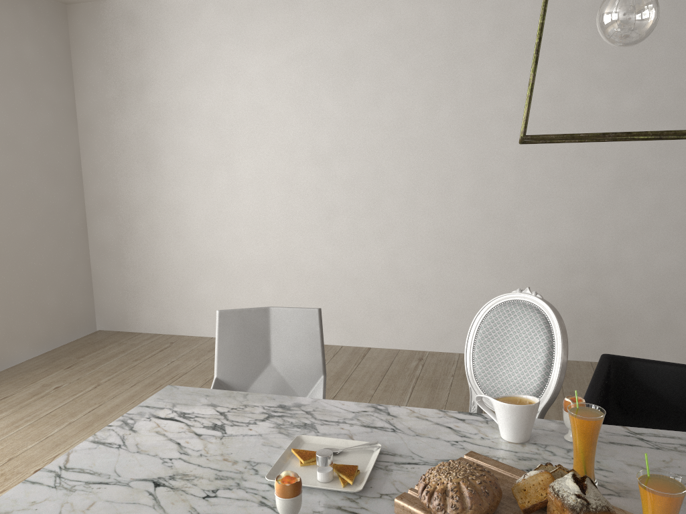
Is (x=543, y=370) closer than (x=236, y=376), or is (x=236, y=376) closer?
(x=543, y=370)

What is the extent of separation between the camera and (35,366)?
3.76m

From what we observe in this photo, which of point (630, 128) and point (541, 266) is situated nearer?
point (630, 128)

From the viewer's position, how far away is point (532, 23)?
3394mm

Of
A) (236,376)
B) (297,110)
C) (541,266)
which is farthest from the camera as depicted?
(297,110)

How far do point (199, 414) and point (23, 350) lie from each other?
2.86 metres

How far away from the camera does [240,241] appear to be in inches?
162

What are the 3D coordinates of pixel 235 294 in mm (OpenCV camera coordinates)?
(-759, 262, 4194)

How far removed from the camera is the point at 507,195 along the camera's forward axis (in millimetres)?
3583

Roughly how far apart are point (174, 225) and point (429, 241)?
5.96ft

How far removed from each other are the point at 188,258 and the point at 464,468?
3454mm

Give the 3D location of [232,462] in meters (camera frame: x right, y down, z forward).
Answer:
(-0.25, 0.46, 1.33)

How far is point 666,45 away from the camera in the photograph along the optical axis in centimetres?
323

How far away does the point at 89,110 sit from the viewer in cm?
428

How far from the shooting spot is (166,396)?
1.72 m

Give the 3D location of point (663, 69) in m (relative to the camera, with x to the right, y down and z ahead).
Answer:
(1.76, -1.03, 3.25)

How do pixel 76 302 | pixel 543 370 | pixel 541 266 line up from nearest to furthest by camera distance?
pixel 543 370 < pixel 541 266 < pixel 76 302

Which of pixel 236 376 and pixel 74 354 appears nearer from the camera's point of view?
pixel 236 376

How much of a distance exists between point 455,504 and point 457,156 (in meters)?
2.85

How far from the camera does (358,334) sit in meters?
3.99

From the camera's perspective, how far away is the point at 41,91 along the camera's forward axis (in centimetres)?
398

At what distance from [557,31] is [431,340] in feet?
6.55

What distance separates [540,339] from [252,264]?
2638 mm
